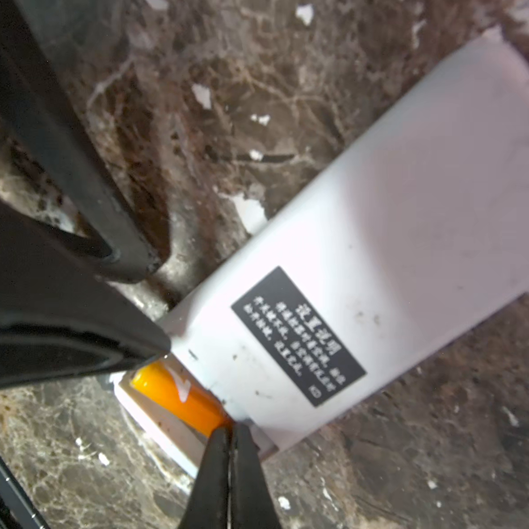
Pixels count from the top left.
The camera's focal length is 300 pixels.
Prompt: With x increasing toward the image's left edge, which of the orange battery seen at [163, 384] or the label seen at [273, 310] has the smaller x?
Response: The label.

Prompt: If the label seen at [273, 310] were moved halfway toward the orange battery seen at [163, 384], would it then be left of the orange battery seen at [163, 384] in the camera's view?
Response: No.

